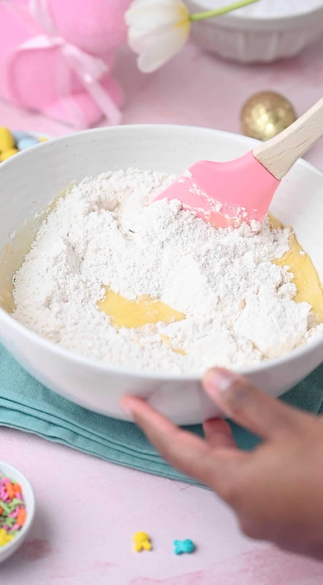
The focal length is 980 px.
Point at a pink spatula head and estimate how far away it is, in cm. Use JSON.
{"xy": [224, 191], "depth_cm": 59.2}
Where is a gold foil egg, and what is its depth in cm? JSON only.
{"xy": [266, 115], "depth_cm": 72.4}
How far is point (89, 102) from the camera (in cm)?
76.9
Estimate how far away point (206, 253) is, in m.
0.562
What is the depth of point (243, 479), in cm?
41.8
